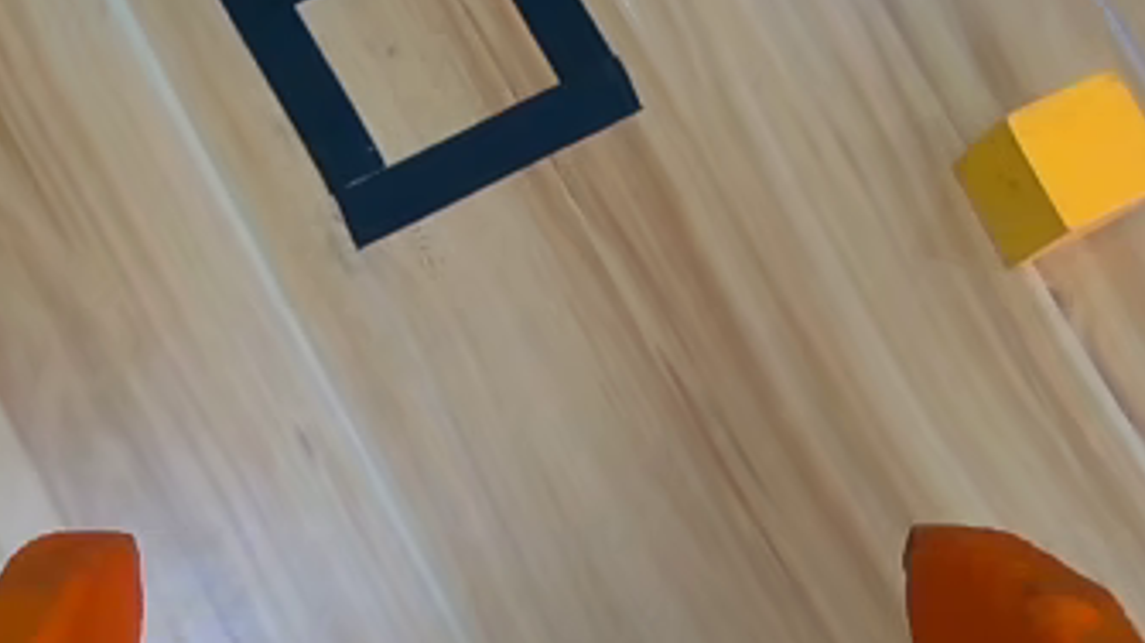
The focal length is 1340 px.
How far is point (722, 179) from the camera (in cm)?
42.8
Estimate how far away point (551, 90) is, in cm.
42.9
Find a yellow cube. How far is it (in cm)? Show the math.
Pixel: (1071, 162)
Endpoints: (1032, 103), (1095, 228)
Apparent size = sqrt((1095 - 1032)**2 + (228 - 103)**2) = 140 px
Real size ~ 4.1 cm
Depth = focal length * real size / apparent size = 1340 * 4.1 / 140 = 39.2 cm
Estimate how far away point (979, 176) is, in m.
0.42
